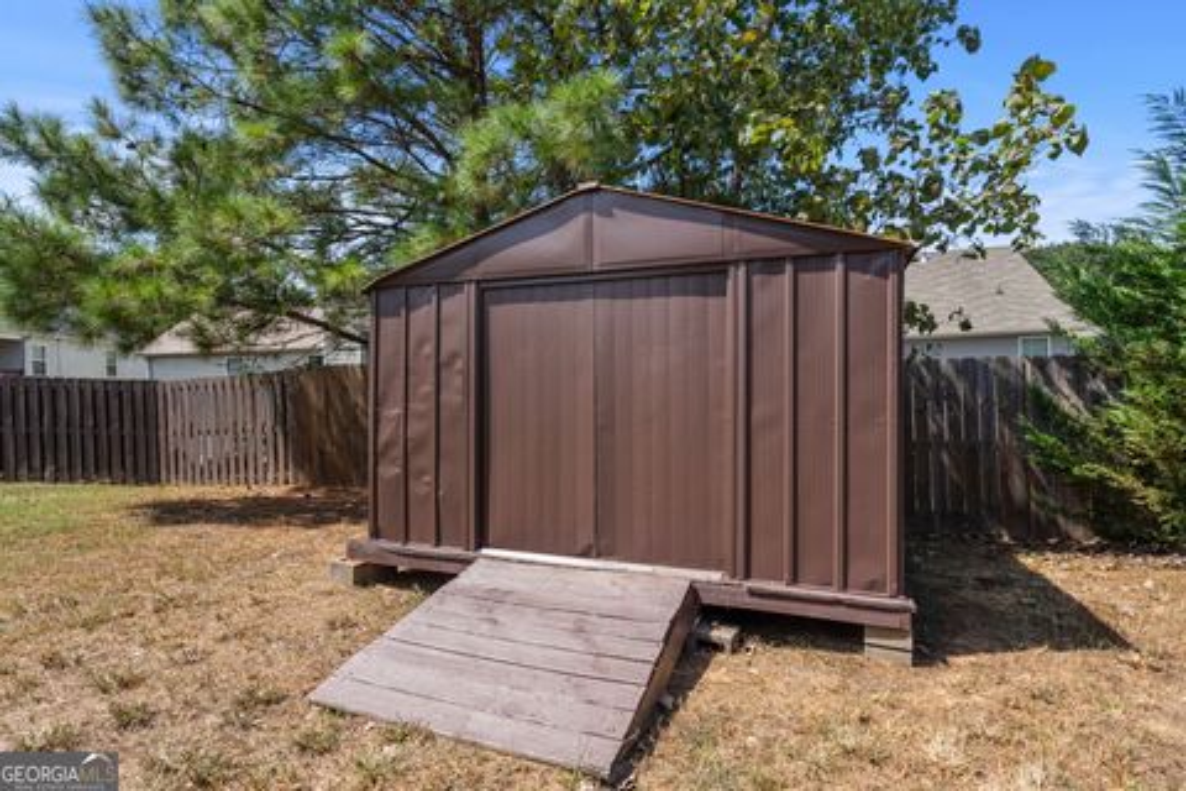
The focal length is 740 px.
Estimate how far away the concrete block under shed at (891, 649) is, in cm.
360.2
